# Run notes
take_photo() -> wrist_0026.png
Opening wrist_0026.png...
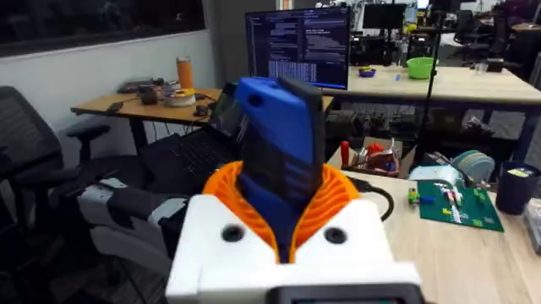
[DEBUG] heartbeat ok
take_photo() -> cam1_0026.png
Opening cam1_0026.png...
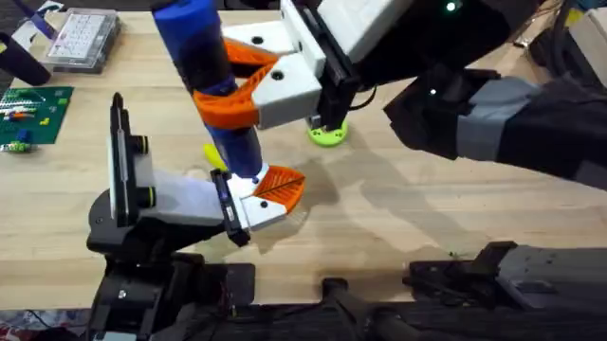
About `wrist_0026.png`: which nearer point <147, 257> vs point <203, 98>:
point <147, 257>
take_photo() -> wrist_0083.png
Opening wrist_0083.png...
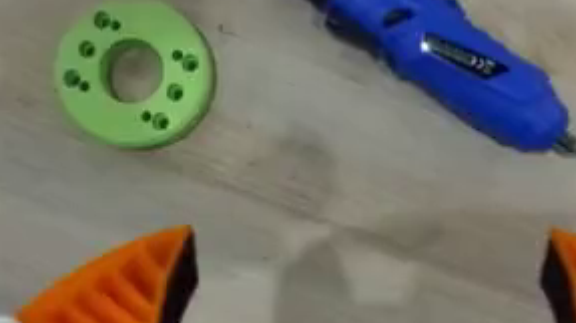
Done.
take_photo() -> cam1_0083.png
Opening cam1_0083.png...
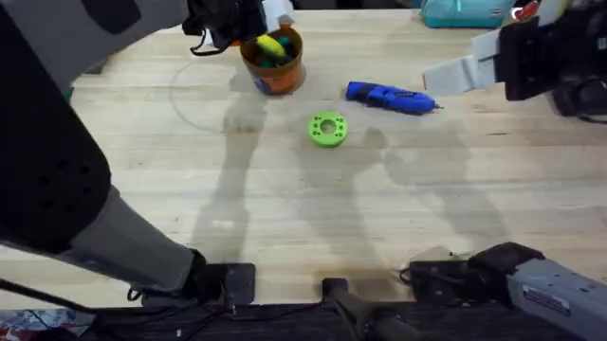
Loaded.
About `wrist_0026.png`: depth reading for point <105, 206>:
0.46 meters
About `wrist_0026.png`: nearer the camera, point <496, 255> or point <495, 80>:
point <496, 255>
